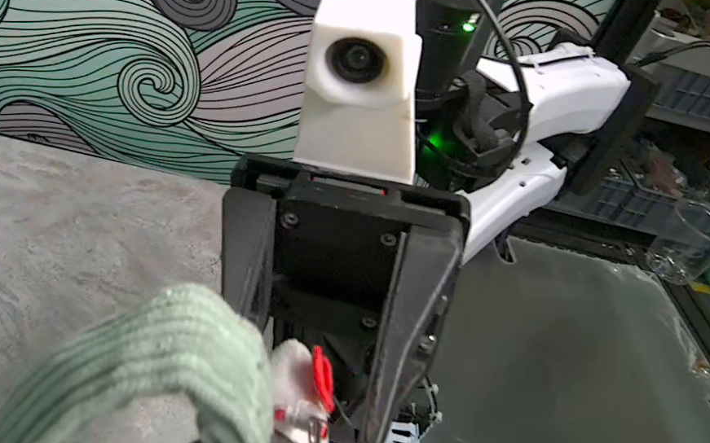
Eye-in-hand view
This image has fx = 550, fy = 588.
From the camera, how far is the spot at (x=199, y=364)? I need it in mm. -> 92 mm
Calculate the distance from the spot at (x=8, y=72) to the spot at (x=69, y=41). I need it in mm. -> 108 mm
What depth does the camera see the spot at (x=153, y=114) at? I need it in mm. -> 732 mm
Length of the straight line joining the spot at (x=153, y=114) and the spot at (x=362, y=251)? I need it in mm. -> 597 mm
